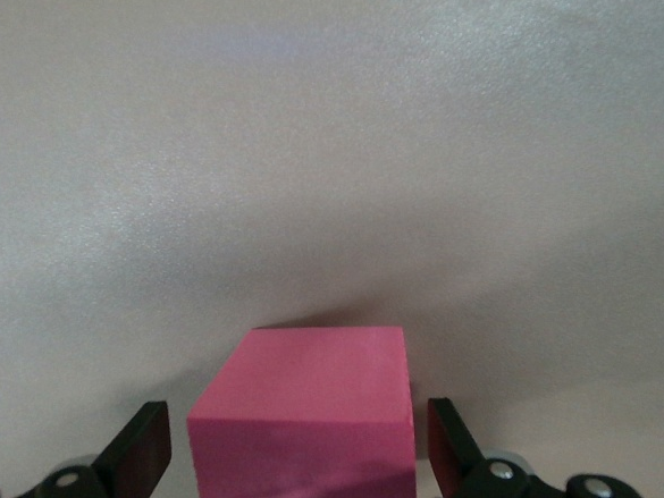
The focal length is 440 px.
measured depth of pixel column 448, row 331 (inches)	6.4
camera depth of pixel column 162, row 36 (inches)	5.9
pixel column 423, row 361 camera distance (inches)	6.5
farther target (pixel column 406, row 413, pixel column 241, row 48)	pixel column 241, row 48
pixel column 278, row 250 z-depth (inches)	6.4
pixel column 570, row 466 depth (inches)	6.6
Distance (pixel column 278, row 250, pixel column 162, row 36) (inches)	3.3
